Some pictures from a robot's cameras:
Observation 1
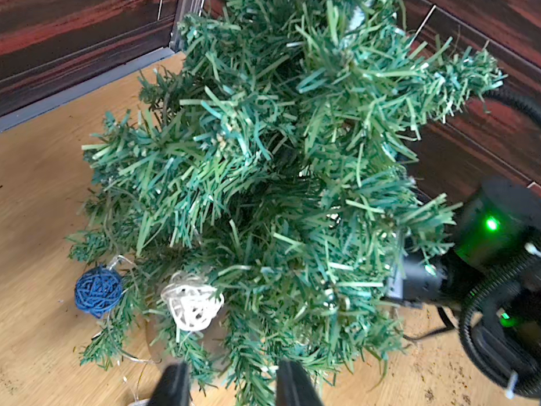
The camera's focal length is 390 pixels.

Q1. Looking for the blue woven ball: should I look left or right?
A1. left

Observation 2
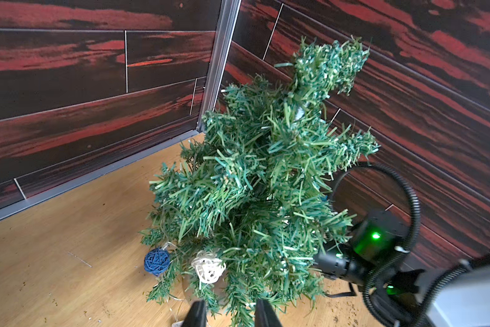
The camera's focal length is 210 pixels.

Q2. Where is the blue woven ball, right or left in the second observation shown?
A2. left

